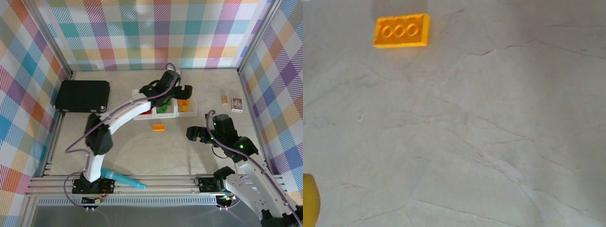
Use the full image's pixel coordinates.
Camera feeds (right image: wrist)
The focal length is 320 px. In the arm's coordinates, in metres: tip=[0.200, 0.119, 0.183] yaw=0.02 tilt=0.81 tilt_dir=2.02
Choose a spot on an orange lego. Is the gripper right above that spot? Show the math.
Orange lego: pixel (401, 31)
Spot straight below the gripper: (566, 166)
Gap right in the image ≈ -0.155 m
Gap up in the image ≈ 0.136 m
Image right, in the arm's axes = (cos(yaw), sin(yaw)) = (cos(0.02), sin(0.02)) = (1.000, 0.020)
Image up, in the arm's axes = (-sin(yaw), cos(yaw)) = (-0.020, 1.000)
Move = gap right · image right + gap up · image up = -0.155 · (1.000, 0.020) + 0.136 · (-0.020, 1.000) = (-0.158, 0.133) m
Target = tip + move = (0.200, 0.119) + (-0.158, 0.133) = (0.042, 0.252) m
Distance to move = √((-0.158)² + 0.133²) = 0.207 m
Lined up (within 0.02 m)? 0.207 ≥ 0.02, so no
